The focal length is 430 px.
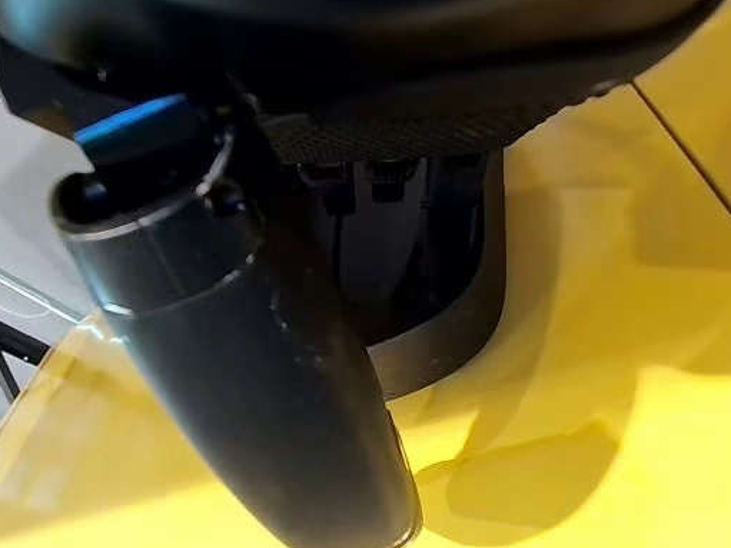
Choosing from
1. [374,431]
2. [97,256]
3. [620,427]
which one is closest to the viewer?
[97,256]

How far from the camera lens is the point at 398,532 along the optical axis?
79 millimetres

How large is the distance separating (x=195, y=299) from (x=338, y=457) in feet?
0.11

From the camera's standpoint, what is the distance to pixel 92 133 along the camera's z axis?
52 mm

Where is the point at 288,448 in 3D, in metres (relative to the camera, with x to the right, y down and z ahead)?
(-0.012, 0.026, 0.061)

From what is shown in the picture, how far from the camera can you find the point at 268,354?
0.06m

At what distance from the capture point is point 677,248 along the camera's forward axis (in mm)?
150

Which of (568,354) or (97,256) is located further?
(568,354)

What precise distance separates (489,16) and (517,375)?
0.406 ft

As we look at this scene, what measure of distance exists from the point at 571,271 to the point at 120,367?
19.39 inches

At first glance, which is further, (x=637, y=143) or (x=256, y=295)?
(x=637, y=143)

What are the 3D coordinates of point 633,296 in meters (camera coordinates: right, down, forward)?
(0.088, 0.008, 0.147)

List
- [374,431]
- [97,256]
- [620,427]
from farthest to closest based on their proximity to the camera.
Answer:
[620,427], [374,431], [97,256]

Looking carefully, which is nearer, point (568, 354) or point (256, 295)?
point (256, 295)

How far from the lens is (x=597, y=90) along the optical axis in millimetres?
64

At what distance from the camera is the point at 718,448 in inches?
4.17

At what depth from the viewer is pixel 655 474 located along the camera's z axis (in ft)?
0.36

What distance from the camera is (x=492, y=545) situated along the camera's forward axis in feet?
0.39

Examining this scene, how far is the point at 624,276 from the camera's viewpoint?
154mm

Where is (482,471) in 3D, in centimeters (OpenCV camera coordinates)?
(3.7, 6.3, 13.5)

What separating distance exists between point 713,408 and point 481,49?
0.11 meters

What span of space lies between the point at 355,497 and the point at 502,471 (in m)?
0.08
